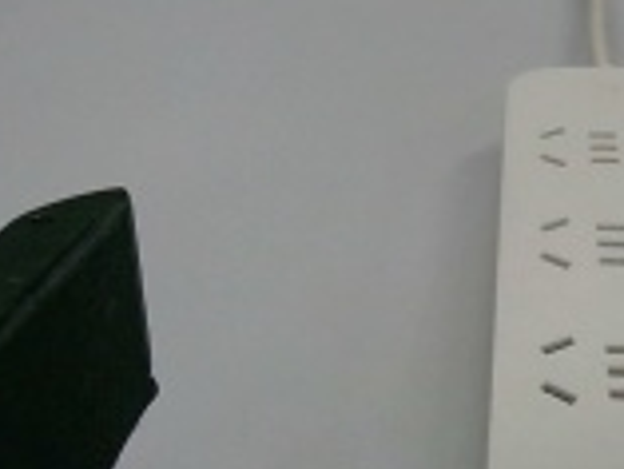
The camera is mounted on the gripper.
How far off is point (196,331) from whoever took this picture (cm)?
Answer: Its depth is about 25.0 cm.
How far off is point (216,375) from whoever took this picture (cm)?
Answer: Its depth is about 23.6 cm.
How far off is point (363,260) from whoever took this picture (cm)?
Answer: Its depth is about 26.4 cm.
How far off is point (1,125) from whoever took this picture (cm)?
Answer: Its depth is about 35.8 cm.
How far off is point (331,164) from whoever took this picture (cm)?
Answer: Its depth is about 30.6 cm.
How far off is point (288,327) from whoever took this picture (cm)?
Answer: Its depth is about 24.5 cm.
